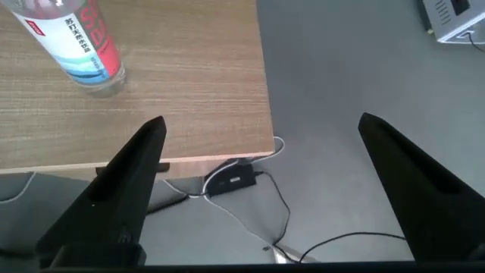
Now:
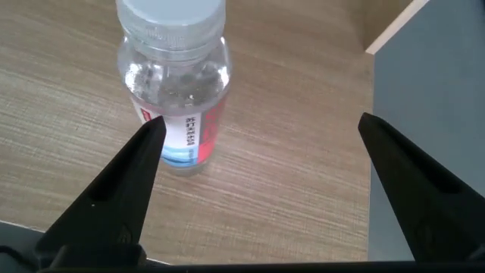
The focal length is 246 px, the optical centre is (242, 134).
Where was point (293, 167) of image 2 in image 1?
[199, 68]
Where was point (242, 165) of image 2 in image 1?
[156, 76]
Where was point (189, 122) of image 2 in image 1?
[70, 24]
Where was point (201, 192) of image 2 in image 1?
[128, 105]
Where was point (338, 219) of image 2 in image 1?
[243, 96]
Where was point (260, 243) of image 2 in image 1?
[187, 128]
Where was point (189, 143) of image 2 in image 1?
[85, 50]
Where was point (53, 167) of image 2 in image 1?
out of view
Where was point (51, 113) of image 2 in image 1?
out of view
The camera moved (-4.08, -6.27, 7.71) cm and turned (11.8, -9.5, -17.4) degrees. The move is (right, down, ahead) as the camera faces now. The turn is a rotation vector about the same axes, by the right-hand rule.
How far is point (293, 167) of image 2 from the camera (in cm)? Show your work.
Same point in image 1: (199, 68)
Lens distortion: small
Corrected for the turn = (199, 68) rotated by (-11.8, 9.5, 17.4) degrees = (254, 117)
Shift in y = 117 - 167 = -50 px
Pixels from centre = 117 - 134 = -17 px
Depth = (focal length * move down - pixels from centre * move ahead) / shift = (246 * (-6.27) - (-17) * 7.71) / (-50) = (-1542.42 - (-131.07)) / (-50) = -1411.35 / (-50) = 28.2 cm
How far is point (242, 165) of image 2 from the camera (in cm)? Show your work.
Same point in image 1: (156, 76)
Lens distortion: small
Corrected for the turn = (156, 76) rotated by (-11.8, 9.5, 17.4) degrees = (213, 113)
Shift in y = 113 - 165 = -52 px
Pixels from centre = 113 - 134 = -21 px
Depth = (focal length * move down - pixels from centre * move ahead) / shift = (246 * (-6.27) - (-21) * 7.71) / (-52) = (-1542.42 - (-161.91)) / (-52) = -1380.51 / (-52) = 26.5 cm
